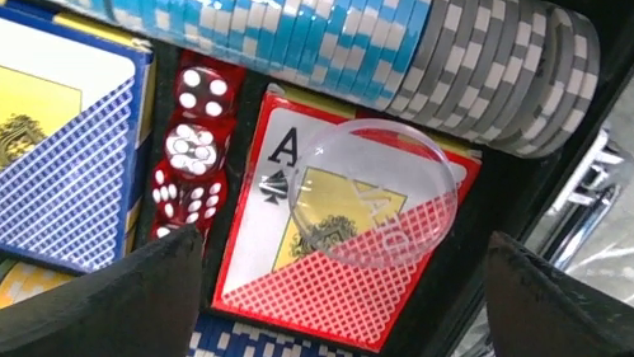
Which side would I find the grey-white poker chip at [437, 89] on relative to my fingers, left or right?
right
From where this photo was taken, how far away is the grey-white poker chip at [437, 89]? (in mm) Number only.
127
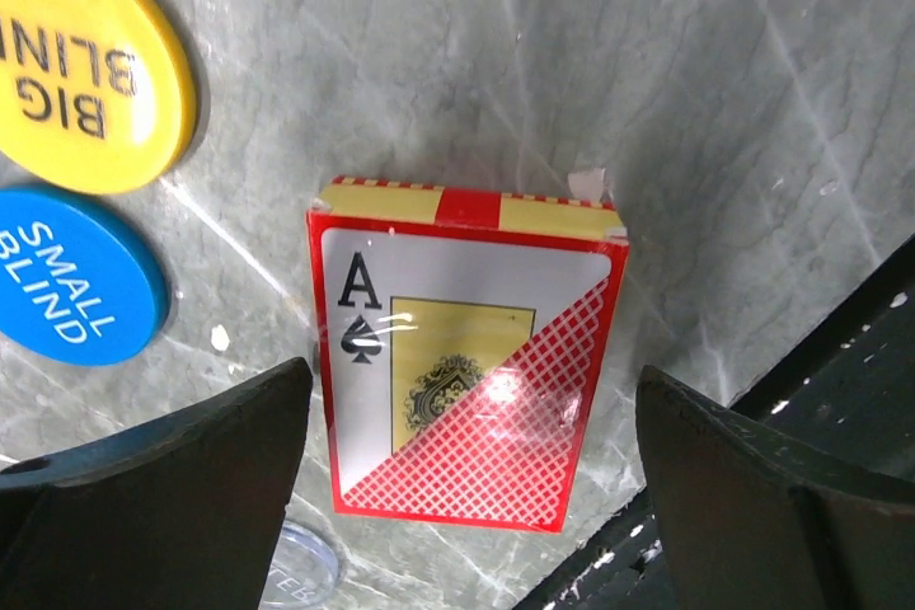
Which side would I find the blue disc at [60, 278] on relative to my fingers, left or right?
left
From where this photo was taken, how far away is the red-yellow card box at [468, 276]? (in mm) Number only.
115
